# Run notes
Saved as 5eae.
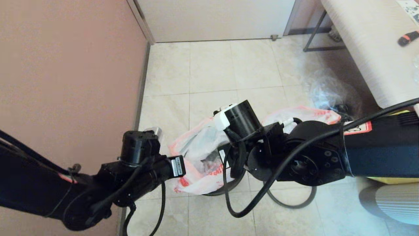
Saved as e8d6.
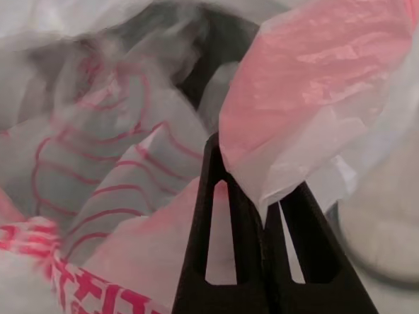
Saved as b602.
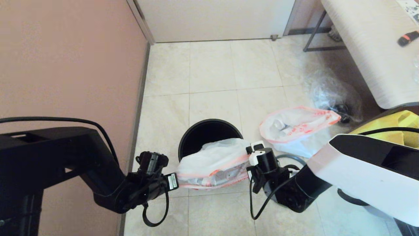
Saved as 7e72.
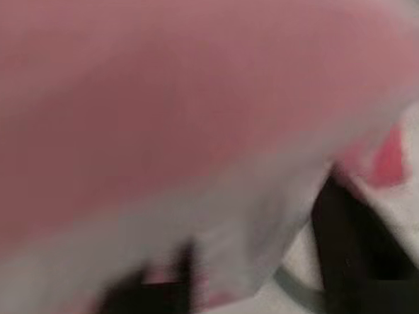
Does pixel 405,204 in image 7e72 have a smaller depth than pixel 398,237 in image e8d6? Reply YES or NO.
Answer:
YES
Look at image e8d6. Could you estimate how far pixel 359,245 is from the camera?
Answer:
~57.8 cm
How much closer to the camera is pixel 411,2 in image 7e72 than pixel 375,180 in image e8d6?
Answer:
21.8 cm
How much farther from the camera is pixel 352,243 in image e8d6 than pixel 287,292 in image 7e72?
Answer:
18.6 cm
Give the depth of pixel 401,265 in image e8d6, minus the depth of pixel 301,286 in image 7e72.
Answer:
18.9 cm
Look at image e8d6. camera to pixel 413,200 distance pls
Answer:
~55.8 cm
